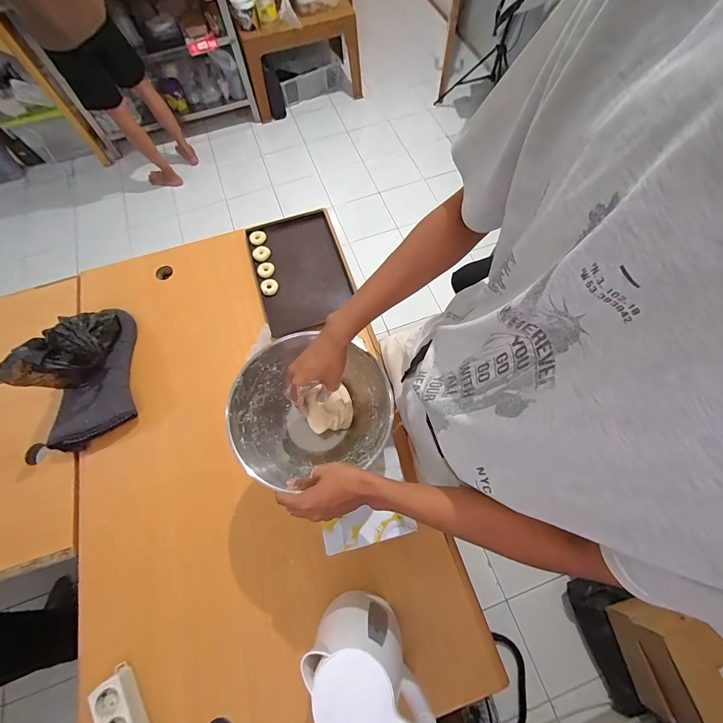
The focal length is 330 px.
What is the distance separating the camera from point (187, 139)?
6.599 feet

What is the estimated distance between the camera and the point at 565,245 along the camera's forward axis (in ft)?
0.775

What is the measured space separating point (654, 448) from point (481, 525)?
0.775 feet

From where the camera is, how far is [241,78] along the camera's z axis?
186.6cm

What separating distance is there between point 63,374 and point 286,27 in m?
2.198

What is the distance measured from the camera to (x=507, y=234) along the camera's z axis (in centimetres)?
34.2

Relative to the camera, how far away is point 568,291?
223 mm

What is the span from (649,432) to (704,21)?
0.682ft

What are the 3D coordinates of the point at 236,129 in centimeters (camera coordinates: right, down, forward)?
(-77.8, -144.6, 206.6)

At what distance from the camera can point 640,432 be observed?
0.195 m

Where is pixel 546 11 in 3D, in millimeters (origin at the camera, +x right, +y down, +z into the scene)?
(989, -1876, 1775)

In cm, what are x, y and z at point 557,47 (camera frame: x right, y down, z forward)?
(14.5, -23.2, 24.5)

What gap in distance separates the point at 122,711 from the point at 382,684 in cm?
49.0

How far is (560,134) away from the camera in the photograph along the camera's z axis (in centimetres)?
24.3

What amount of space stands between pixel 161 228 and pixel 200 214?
0.235m

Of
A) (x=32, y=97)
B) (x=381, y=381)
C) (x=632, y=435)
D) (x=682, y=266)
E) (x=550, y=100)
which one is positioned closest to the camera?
(x=682, y=266)

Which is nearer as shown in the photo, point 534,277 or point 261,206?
point 534,277

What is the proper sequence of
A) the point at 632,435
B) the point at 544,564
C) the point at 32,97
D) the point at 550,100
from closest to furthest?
the point at 632,435
the point at 550,100
the point at 544,564
the point at 32,97

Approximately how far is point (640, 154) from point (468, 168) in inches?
9.41

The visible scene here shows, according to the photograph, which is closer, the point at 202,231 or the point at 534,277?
the point at 534,277

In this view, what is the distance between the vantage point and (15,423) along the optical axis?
768 mm

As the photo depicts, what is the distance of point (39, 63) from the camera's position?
60.16 inches

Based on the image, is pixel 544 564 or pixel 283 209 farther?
pixel 283 209
